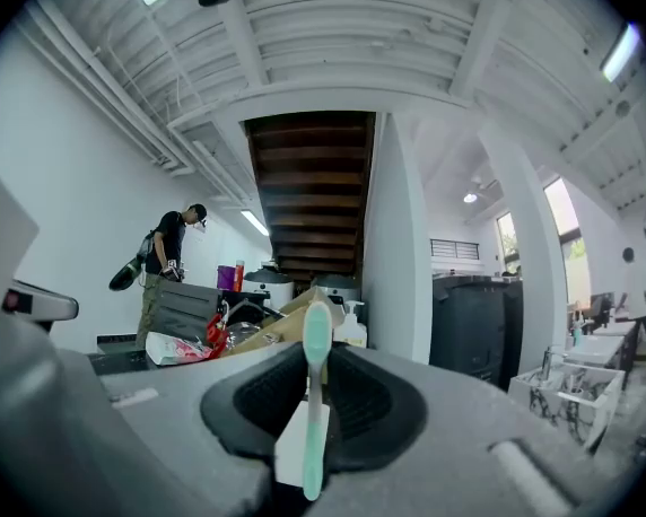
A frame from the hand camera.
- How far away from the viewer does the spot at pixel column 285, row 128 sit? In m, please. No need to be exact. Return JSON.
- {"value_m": 1.5}
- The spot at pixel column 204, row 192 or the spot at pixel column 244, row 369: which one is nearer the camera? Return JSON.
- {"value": "spot at pixel column 244, row 369"}
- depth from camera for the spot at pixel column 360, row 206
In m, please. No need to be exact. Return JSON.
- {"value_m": 2.0}
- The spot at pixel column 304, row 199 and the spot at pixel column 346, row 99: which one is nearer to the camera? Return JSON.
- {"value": "spot at pixel column 346, row 99"}
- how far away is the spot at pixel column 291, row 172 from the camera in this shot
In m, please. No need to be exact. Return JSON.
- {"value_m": 1.9}
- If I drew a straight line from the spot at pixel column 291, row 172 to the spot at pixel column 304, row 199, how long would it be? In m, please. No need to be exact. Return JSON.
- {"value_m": 0.4}
